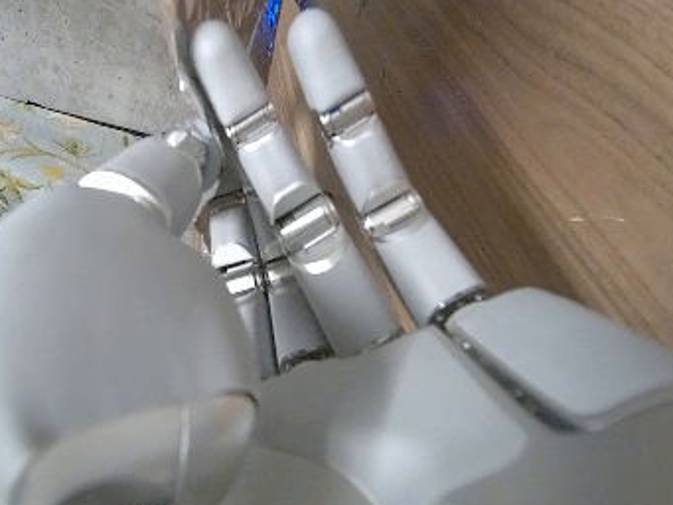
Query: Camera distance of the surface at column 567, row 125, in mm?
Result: about 262 mm
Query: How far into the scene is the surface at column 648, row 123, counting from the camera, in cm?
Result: about 23.2 cm
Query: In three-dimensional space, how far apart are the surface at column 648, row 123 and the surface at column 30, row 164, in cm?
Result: about 82.3 cm
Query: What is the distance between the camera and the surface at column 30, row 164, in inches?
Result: about 27.1 in
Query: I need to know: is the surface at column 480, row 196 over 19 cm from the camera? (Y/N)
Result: Y
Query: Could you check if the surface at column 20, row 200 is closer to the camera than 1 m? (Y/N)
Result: Y
